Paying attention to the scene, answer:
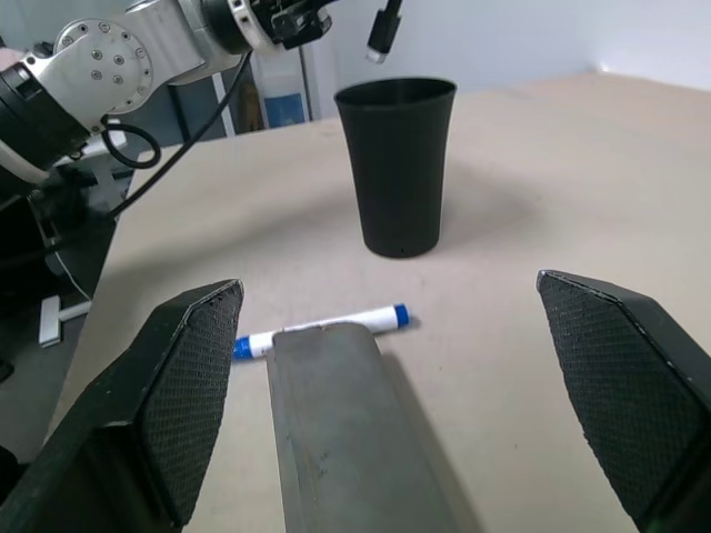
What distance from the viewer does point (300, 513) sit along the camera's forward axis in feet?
0.481

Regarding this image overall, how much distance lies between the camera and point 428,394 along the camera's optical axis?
0.215 meters

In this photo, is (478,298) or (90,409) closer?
(90,409)

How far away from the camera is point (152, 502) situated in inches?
2.49

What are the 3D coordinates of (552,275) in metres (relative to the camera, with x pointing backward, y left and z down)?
(-0.099, -0.046, 0.002)

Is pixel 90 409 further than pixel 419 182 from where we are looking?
No

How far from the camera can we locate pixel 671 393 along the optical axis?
61 millimetres

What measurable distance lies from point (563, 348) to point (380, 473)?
0.303ft

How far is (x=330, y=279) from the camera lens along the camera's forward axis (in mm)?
304

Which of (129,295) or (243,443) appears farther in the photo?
(129,295)

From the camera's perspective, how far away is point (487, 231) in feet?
1.096

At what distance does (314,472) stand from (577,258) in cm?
22.5

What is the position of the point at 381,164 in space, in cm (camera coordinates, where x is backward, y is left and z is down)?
(-27.7, -2.0, -6.4)

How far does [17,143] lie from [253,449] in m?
0.228

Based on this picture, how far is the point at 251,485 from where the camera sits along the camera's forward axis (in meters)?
0.186

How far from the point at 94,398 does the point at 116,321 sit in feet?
0.860

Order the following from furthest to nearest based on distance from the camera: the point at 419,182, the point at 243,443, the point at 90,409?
the point at 419,182
the point at 243,443
the point at 90,409

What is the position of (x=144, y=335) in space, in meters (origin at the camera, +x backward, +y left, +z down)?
(-0.070, 0.033, 0.011)

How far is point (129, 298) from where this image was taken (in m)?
0.313

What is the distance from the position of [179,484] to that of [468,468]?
146 millimetres

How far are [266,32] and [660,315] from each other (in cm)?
27.2

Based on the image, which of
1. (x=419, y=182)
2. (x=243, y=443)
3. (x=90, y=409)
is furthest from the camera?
(x=419, y=182)

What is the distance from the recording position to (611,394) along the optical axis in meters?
0.074
